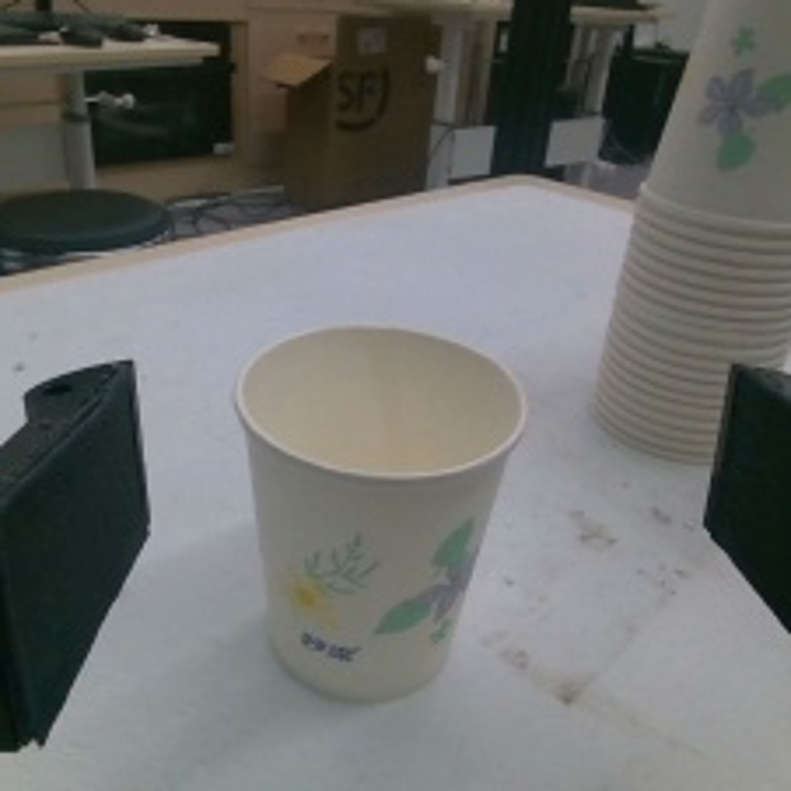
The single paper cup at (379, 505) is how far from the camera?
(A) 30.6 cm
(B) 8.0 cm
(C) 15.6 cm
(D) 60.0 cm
(C) 15.6 cm

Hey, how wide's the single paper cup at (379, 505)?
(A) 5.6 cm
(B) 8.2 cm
(A) 5.6 cm

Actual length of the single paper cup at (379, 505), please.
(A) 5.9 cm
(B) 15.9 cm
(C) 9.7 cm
(C) 9.7 cm

